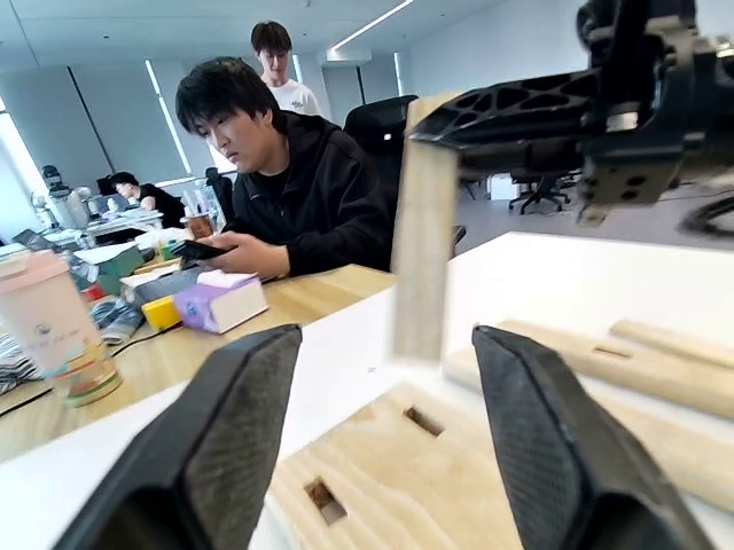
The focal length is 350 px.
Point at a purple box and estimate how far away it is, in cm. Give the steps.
Location: (224, 305)
Edges: (181, 318), (258, 280)
Span in pixels = sqrt((258 - 181)**2 + (318 - 280)**2) = 86 px
Physical span ~ 14.5 cm
Distance from the camera = focal length * physical span / span in pixels = 350 * 14.5 / 86 = 59.0 cm
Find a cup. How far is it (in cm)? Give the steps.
Location: (52, 328)
Edges: (18, 259), (88, 402)
Span in pixels = sqrt((88 - 18)**2 + (402 - 259)**2) = 159 px
Physical span ~ 18.2 cm
Distance from the camera = focal length * physical span / span in pixels = 350 * 18.2 / 159 = 40.1 cm
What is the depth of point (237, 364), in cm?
6.9
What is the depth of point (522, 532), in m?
0.070
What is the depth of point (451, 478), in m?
0.218
